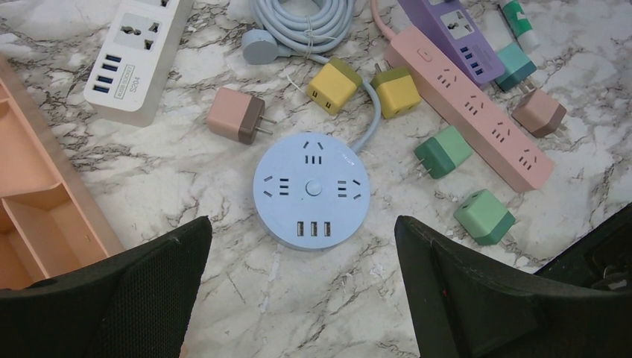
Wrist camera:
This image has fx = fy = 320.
Should someone who says the teal plug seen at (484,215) appears right of the gripper in the wrist camera view be corrected?

no

Suppose wrapping paper unrolled sideways across the frame reached the teal plug first and the round blue power strip second. Which edge, left or right, did it start at?

right

